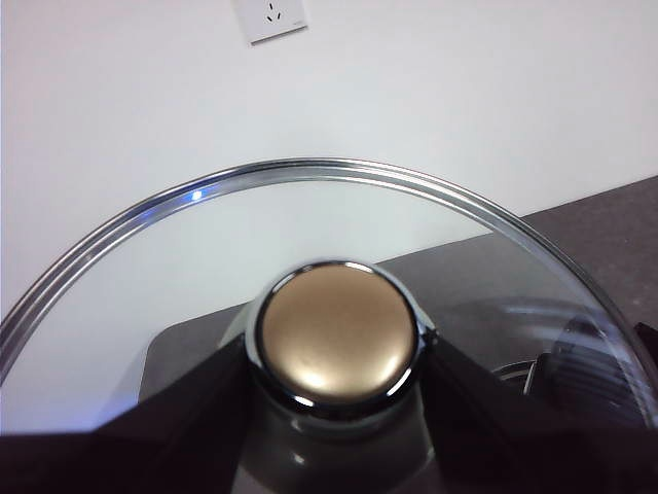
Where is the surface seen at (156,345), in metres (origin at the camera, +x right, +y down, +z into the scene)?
(-0.355, 0.193, 0.925)

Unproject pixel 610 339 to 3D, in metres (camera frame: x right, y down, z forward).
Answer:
(0.122, 0.041, 0.209)

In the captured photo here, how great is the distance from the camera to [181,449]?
0.08m

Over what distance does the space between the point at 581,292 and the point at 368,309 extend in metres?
0.15

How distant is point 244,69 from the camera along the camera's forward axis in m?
0.70

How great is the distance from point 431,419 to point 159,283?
86.0 cm

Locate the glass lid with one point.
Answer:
(309, 205)

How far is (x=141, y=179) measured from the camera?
0.76m

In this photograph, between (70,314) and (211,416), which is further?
(70,314)

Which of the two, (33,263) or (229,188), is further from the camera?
(33,263)

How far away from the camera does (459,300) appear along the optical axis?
70.9cm

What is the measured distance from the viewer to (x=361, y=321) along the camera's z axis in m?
0.10

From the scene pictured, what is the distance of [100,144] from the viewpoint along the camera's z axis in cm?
72.0

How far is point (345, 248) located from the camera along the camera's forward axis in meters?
0.94

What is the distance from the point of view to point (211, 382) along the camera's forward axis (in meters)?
0.10

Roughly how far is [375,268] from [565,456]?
63 mm

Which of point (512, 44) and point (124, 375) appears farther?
point (124, 375)

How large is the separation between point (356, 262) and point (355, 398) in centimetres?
3.5
